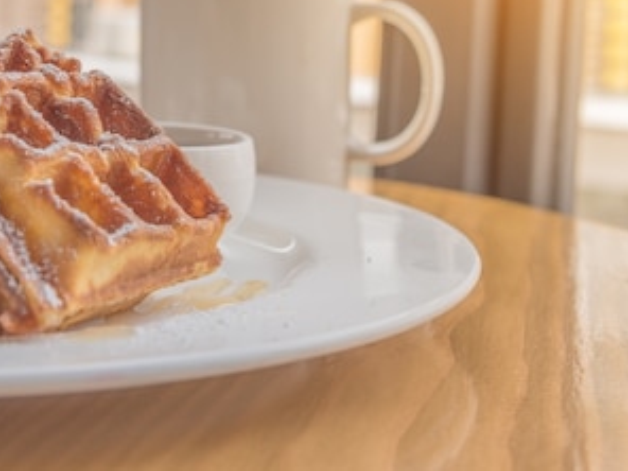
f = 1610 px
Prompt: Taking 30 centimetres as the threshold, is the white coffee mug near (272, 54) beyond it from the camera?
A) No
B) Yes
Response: B

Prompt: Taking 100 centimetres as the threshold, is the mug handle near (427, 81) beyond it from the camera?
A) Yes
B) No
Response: B

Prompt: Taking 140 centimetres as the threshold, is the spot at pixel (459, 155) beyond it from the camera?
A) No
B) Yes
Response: A

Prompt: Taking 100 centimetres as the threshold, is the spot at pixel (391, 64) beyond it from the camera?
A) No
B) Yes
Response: A

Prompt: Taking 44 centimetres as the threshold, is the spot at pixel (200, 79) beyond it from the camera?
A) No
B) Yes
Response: B

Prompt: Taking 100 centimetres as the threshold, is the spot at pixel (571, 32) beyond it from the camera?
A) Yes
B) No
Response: B

